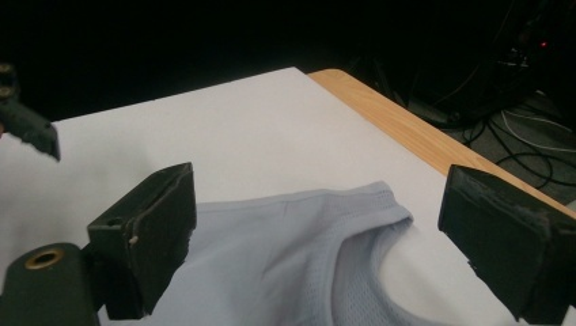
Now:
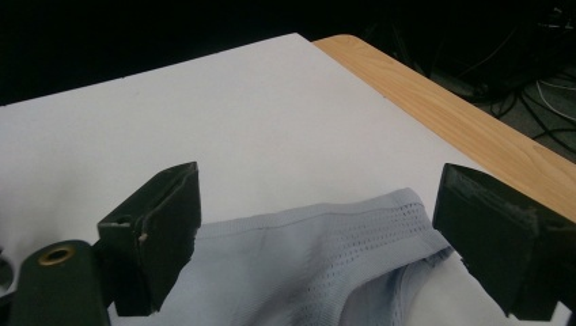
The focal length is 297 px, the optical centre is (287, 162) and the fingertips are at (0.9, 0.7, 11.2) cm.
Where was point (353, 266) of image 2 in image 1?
[345, 226]
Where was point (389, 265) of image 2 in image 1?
[368, 226]
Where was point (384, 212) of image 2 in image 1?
[364, 196]
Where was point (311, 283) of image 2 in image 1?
[317, 236]
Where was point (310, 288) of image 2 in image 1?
[316, 240]
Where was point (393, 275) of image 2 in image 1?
[372, 238]
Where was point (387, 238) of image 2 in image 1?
[367, 211]
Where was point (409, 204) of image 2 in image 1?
[382, 191]
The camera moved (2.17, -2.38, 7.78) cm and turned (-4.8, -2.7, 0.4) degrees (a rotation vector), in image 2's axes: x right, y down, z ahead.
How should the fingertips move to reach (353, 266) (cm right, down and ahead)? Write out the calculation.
Match in image 1: (345, 226)
Lens distortion: small
Without the rotation = (345, 226) rotated by (4.8, 2.7, -0.4) degrees = (359, 200)
Shift in y = 200 - 266 = -66 px
Pixels from centre = 200 - 162 = 38 px
Depth = (focal length * move down - pixels from centre * move ahead) / shift = (297 * (-2.38) - 38 * 7.78) / (-66) = (-706.86 - 295.64) / (-66) = -1002.5 / (-66) = 15.2 cm
Right of the camera = (x - centre x) * depth / focal length = (353 - 287) * 15.2 / 297 = 3.4 cm
Down from the camera = (y - centre y) * depth / focal length = (266 - 162) * 15.2 / 297 = 5.3 cm
From the fingertips = (right, down, depth) - fingertips = (3.4, 5.3, 15.2) - (0.9, 0.7, 11.2) = (2.5, 4.6, 4.0) cm
Between the fingers? no
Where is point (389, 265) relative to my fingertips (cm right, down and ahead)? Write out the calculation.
Match in image 1: (368, 226)
Lens distortion: small
Without the rotation = (368, 226) rotated by (4.8, 2.7, -0.4) degrees = (382, 200)
Shift in y = 200 - 265 = -65 px
Pixels from centre = 200 - 162 = 38 px
Depth = (focal length * move down - pixels from centre * move ahead) / shift = (297 * (-2.38) - 38 * 7.78) / (-65) = (-706.86 - 295.64) / (-65) = -1002.5 / (-65) = 15.4 cm
Right of the camera = (x - centre x) * depth / focal length = (389 - 287) * 15.4 / 297 = 5.3 cm
Down from the camera = (y - centre y) * depth / focal length = (265 - 162) * 15.4 / 297 = 5.3 cm
From the fingertips = (right, down, depth) - fingertips = (5.3, 5.3, 15.4) - (0.9, 0.7, 11.2) = (4.4, 4.6, 4.2) cm
Between the fingers? no
